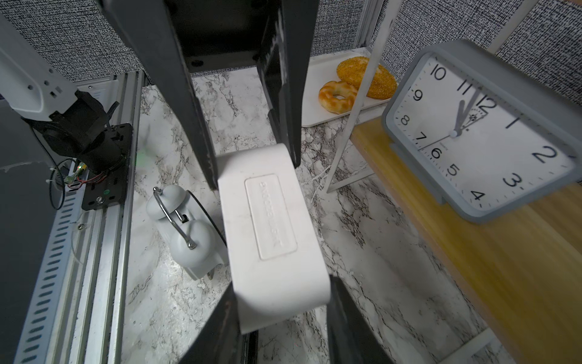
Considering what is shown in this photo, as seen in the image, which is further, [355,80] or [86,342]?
[355,80]

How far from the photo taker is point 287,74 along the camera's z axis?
94mm

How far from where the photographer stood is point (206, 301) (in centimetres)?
31.4

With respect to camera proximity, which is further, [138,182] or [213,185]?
[138,182]

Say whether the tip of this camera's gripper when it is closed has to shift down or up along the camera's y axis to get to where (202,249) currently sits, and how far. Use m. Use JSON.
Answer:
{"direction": "down", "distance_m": 0.028}

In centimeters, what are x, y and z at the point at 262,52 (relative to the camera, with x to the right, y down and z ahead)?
(-1.2, -6.5, 11.5)

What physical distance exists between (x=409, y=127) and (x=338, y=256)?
8.65 inches

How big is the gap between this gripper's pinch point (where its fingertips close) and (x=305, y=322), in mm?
257

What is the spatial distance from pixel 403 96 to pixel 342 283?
0.219 meters

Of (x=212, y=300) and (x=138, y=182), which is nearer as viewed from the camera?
(x=212, y=300)

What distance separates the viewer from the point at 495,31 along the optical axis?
39.9 centimetres

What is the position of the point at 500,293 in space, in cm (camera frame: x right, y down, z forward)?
(18.8, 9.5, 17.6)

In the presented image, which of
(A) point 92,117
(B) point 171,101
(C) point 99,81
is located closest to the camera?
(B) point 171,101

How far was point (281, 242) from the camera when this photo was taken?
93mm

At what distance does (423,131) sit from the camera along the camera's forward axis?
218mm

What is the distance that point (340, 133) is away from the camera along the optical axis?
1.627 feet

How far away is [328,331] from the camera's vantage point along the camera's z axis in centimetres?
9.3

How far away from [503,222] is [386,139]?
0.139 metres

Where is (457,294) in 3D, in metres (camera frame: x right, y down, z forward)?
(0.274, 0.173, 0.320)

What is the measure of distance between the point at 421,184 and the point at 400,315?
0.203m

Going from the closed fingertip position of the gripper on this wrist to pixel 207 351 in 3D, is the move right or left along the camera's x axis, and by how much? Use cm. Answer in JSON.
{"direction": "left", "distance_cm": 2.3}

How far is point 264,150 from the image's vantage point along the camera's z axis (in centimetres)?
11.3

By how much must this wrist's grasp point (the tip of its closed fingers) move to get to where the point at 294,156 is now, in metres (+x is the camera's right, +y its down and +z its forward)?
(0.005, -0.061, 0.018)

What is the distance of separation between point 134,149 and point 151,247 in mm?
232

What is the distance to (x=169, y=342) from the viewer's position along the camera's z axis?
0.287 meters

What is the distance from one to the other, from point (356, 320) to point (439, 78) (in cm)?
21.8

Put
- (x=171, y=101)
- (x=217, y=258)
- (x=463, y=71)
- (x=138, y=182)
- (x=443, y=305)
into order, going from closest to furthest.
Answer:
(x=171, y=101) → (x=463, y=71) → (x=217, y=258) → (x=443, y=305) → (x=138, y=182)
